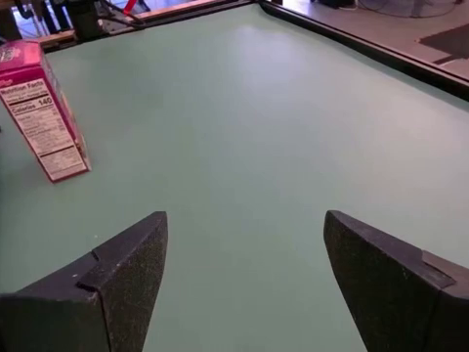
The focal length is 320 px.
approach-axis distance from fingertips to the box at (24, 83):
19 centimeters.
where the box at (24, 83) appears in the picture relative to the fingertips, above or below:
Above.
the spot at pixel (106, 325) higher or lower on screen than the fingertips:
Lower.
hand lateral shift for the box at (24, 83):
18 centimeters left.
